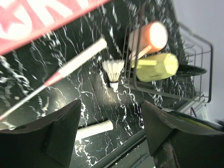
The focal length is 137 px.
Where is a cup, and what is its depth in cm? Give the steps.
Position in the image: (157, 64)
Endpoints: (154, 55), (159, 79)
Size in the image = √((159 − 154)² + (79 − 55)²) = 25 px
Real size ≈ 7.6 cm
Depth = focal length × real size / size in the image = 137 × 7.6 / 25 = 41.6 cm
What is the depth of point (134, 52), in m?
0.426
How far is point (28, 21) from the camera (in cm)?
31.2
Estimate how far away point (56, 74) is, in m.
0.335
